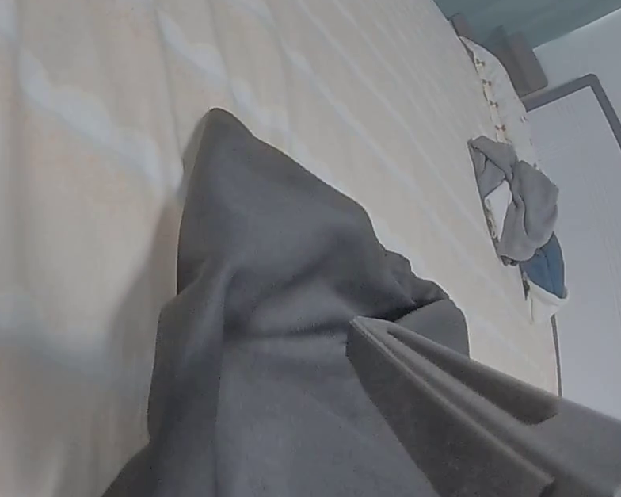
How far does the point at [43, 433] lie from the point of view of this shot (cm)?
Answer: 9.8 cm
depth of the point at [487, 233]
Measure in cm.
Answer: 73.6 cm
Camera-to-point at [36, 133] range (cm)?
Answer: 10.3 cm
